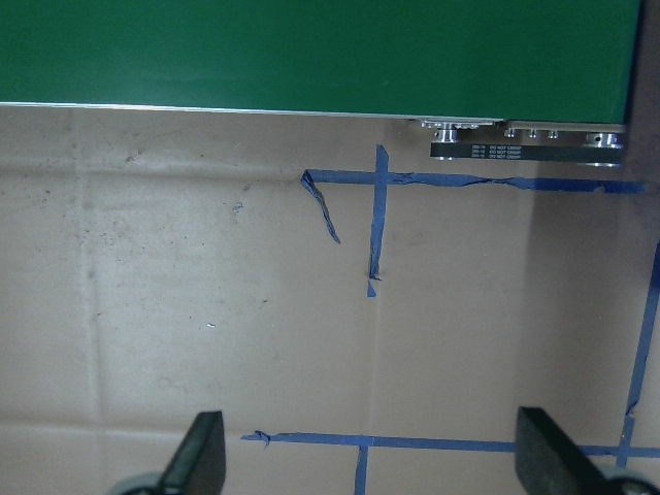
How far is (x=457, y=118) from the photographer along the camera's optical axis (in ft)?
1.026

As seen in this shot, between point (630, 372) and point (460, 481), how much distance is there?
0.182 m

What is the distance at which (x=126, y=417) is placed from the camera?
0.445 meters

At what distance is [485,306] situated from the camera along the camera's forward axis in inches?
16.31

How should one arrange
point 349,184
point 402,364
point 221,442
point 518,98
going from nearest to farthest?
point 221,442
point 518,98
point 349,184
point 402,364

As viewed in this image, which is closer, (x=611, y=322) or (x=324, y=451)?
(x=611, y=322)

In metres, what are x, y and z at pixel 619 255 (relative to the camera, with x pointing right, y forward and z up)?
(0.241, 0.402, -0.006)

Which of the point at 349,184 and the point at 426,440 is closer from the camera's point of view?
the point at 349,184

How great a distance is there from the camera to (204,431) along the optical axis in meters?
0.131

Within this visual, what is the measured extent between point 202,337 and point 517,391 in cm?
28.5

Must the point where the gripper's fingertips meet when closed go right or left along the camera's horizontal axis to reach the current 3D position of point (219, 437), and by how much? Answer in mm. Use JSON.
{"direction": "left", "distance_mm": 45}

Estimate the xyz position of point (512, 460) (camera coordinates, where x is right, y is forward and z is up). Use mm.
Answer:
(166, 443, -197)

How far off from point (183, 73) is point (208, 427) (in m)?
0.251

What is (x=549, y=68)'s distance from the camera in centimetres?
30.7

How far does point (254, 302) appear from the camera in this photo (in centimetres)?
41.9

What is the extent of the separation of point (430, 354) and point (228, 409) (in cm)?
19.1

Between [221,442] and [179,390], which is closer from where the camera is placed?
[221,442]

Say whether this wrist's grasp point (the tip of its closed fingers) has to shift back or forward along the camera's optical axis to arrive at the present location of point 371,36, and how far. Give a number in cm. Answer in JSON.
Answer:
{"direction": "forward", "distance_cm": 14.5}

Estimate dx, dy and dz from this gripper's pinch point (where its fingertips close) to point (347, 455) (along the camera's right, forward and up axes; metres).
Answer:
(0.002, 0.287, -0.136)

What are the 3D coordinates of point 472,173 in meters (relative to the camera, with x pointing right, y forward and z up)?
(0.115, 0.391, 0.060)

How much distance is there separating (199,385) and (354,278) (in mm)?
172

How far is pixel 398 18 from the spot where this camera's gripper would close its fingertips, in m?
0.250

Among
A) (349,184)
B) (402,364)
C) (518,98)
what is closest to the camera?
(518,98)

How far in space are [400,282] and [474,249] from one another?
68mm

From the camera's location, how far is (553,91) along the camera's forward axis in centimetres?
30.9

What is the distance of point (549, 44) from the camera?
305mm

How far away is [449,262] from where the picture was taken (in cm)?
40.7
